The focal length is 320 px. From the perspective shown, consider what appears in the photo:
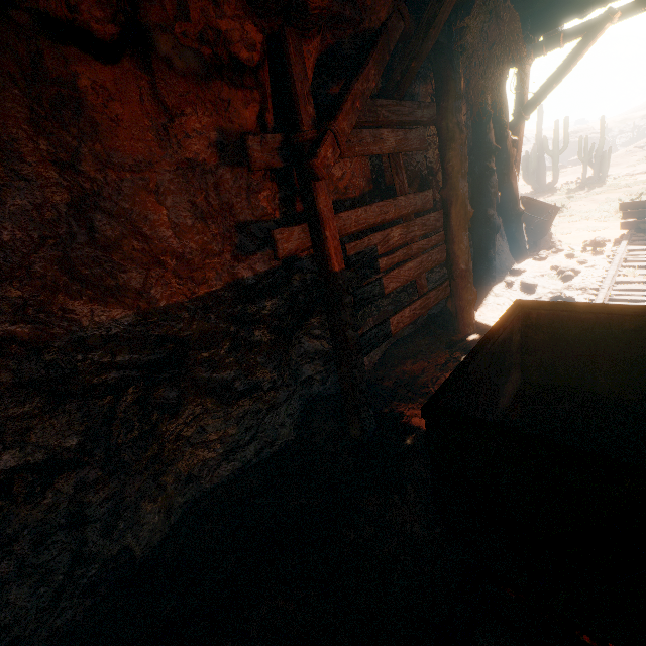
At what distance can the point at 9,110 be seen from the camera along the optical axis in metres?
1.79

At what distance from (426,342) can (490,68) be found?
3650 millimetres

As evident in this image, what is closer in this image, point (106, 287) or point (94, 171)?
point (94, 171)

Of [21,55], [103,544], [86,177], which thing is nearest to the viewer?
[21,55]

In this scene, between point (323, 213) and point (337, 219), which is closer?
point (323, 213)

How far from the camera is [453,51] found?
3.80 meters

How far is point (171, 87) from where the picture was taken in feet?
7.27

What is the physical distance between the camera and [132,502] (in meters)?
2.71

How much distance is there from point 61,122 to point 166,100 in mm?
645

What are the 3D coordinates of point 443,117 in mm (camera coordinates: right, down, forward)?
(1514, -2579, 4055)

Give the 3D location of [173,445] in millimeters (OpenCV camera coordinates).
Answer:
(-1419, 1161, 3059)

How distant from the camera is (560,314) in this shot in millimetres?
2262

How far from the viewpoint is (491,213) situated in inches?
231

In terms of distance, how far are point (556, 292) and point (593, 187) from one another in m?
20.4

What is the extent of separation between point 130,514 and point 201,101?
330 centimetres

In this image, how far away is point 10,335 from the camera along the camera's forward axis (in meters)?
2.02

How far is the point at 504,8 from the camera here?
147 inches

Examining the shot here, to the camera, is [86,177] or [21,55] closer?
[21,55]

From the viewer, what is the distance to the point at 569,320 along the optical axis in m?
2.24

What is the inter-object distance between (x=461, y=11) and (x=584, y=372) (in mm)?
4070

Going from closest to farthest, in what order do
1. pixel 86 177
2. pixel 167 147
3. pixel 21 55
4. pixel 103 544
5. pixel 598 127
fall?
pixel 21 55 → pixel 86 177 → pixel 167 147 → pixel 103 544 → pixel 598 127

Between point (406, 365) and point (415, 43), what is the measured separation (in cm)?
382

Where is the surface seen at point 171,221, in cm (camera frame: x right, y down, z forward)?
(-112, -75, 238)
